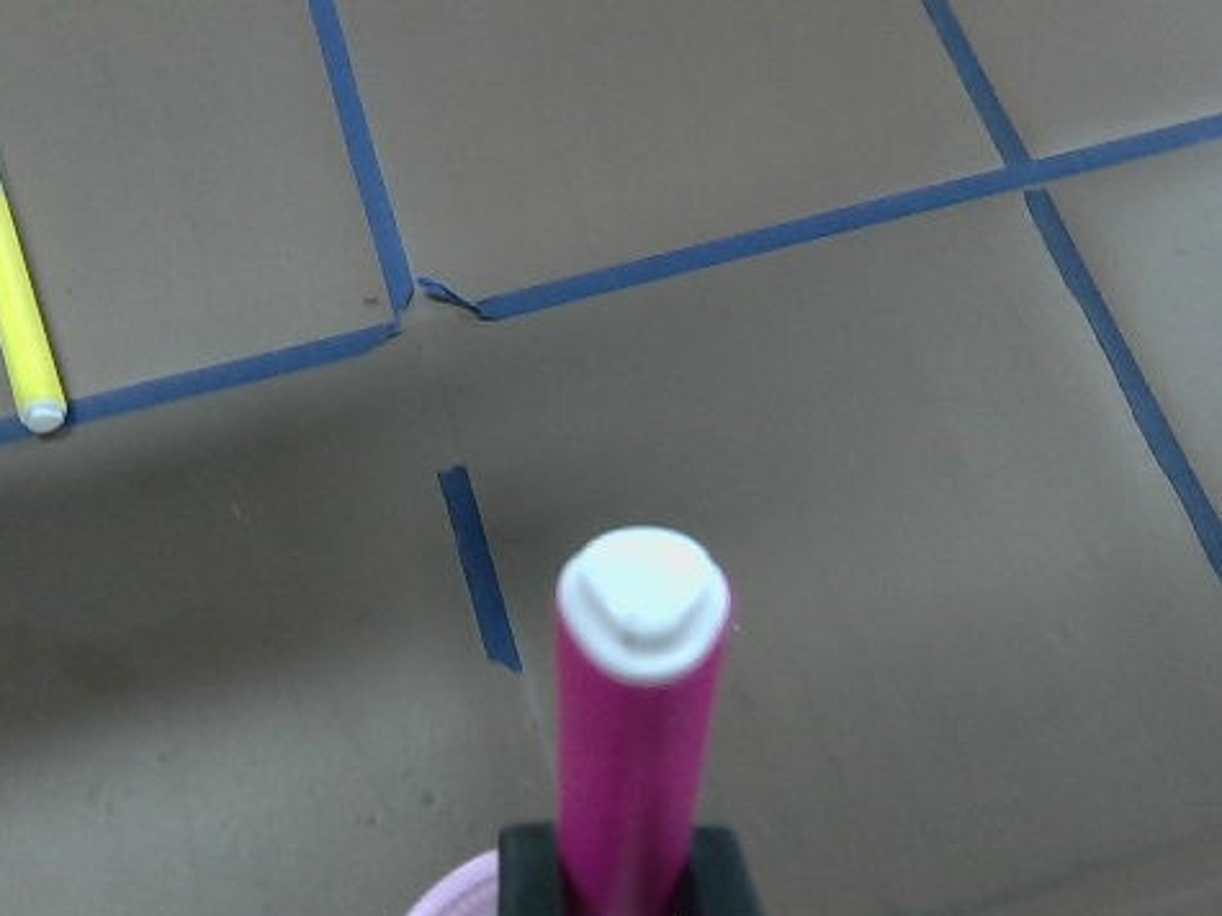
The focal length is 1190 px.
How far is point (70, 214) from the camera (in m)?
0.45
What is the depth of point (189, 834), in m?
0.37
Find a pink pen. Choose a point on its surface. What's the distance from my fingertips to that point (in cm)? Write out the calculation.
Where the fingertips would meet: pixel (619, 913), depth ≈ 16.0 cm
Pink pen: pixel (641, 590), depth ≈ 10.8 cm
Ahead = object depth - fingertip depth = 10.8 - 16.0 = -5.2 cm
Right of the fingertips ≈ -0.2 cm
Down from the fingertips ≈ -4.9 cm
Distance = sqrt(ahead^2 + right^2 + down^2) = sqrt((-5.2)^2 + (-0.2)^2 + (-4.9)^2) = 7.1 cm
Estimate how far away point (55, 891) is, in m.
0.36
